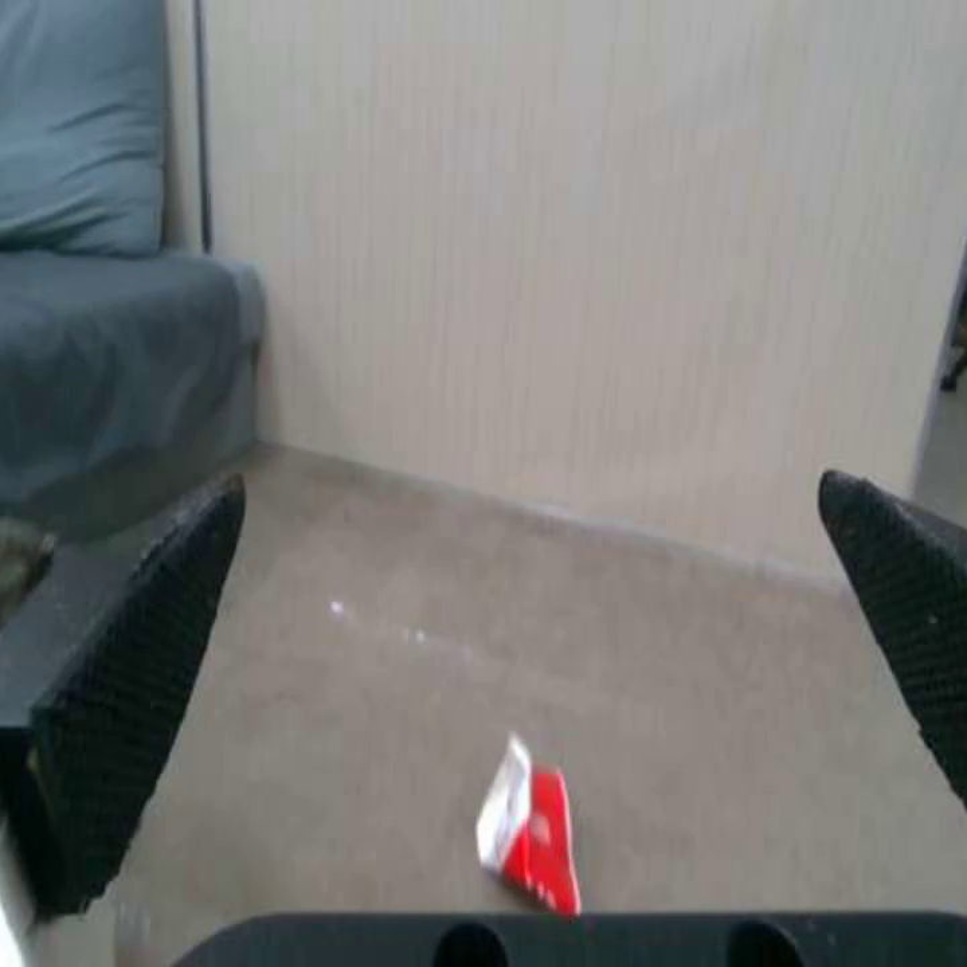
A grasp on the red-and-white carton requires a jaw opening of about 9.6 centimetres.
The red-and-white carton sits 63.2 centimetres from the camera.
